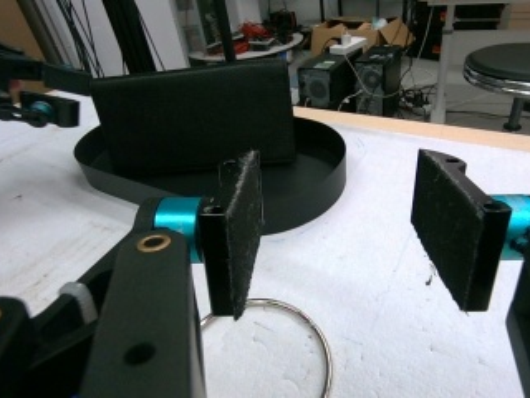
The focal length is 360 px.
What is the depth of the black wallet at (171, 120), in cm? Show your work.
Physical size ~ 19.4 cm
Edge pixels: (101, 127), (292, 109)
Apparent size = sqrt((292 - 101)**2 + (127 - 109)**2) = 192 px
Distance = focal length * physical size / apparent size = 360 * 19.4 / 192 = 36.4 cm
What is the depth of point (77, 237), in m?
0.297
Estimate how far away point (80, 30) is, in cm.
117.6
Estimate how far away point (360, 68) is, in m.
1.686
